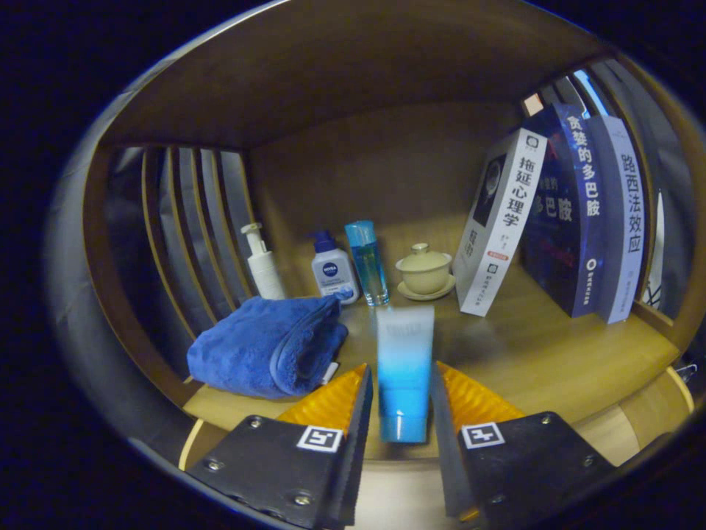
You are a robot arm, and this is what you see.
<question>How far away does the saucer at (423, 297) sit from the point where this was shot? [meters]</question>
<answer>0.317 meters</answer>
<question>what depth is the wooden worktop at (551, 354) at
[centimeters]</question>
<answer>14.6 centimeters</answer>
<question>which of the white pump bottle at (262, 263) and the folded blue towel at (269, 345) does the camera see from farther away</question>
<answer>the white pump bottle</answer>
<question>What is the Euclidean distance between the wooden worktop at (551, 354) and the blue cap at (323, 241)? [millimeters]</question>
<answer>329 millimeters</answer>
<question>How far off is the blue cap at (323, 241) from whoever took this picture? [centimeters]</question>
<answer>35.7 centimeters</answer>
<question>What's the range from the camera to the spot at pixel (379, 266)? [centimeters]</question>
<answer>34.3 centimeters</answer>
